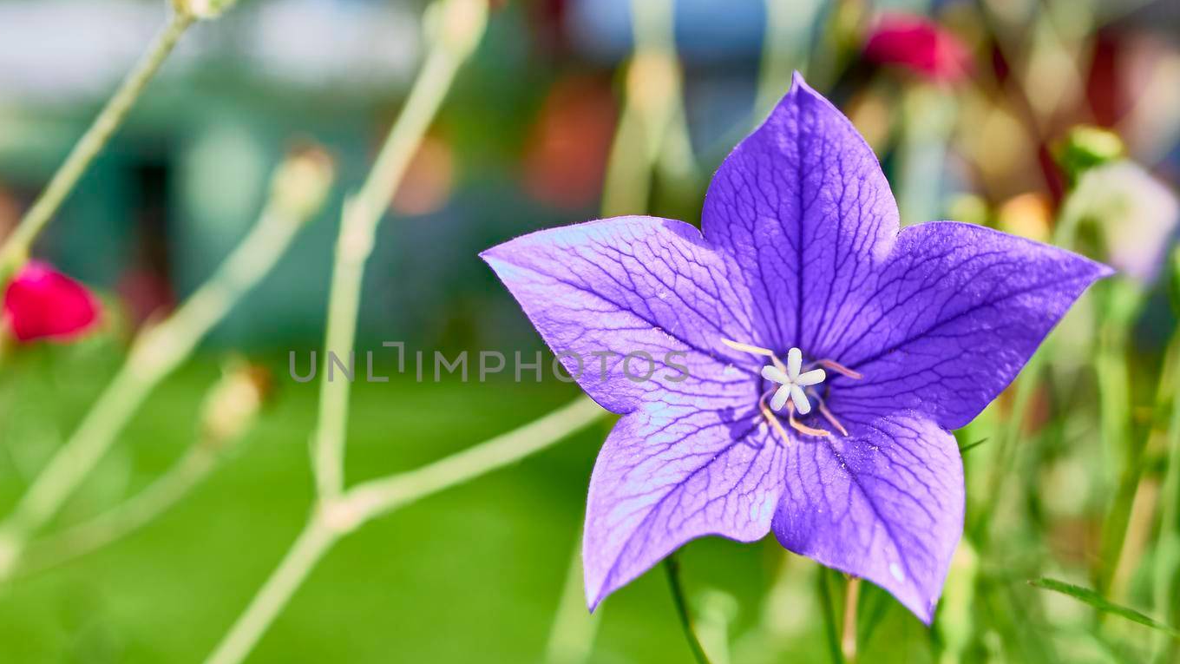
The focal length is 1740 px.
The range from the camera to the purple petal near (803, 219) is 19 cm.
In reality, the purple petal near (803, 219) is 2 cm wide.
